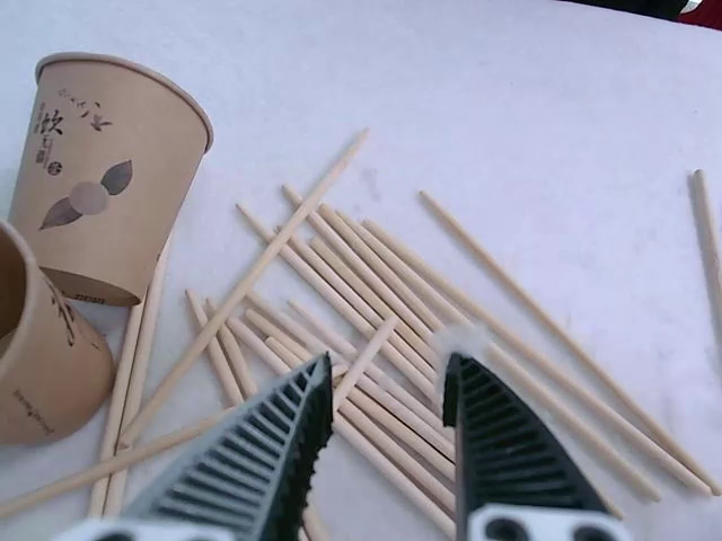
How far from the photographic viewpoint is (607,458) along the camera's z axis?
0.664 feet

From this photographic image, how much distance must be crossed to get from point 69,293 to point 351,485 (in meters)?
0.122

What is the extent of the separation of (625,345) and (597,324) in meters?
0.015

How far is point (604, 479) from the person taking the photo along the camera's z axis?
0.201 metres

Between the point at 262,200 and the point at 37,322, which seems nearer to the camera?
the point at 37,322

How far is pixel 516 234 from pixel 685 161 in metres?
0.101

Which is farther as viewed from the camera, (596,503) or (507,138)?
(507,138)

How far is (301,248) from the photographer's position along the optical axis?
8.54 inches

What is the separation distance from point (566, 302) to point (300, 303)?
0.117 m

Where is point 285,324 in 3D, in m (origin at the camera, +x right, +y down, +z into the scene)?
(-0.026, 0.023, 0.202)

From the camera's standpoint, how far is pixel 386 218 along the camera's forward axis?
0.230m

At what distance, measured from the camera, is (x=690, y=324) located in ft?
0.751

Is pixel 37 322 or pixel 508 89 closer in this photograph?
pixel 37 322

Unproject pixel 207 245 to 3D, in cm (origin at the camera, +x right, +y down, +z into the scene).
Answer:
(-6.1, -0.9, 21.7)

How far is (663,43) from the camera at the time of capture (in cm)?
27.9

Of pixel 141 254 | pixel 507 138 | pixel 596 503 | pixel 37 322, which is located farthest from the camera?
pixel 507 138

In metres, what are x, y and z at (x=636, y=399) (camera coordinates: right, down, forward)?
(0.118, 0.056, 0.214)

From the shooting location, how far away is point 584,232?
0.783 ft

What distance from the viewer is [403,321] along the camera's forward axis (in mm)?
212

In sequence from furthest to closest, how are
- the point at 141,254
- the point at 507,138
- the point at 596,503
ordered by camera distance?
the point at 507,138 > the point at 141,254 > the point at 596,503

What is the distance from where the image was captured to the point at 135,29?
0.250 meters

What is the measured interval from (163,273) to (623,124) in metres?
0.232

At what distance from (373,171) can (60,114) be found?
0.127 metres
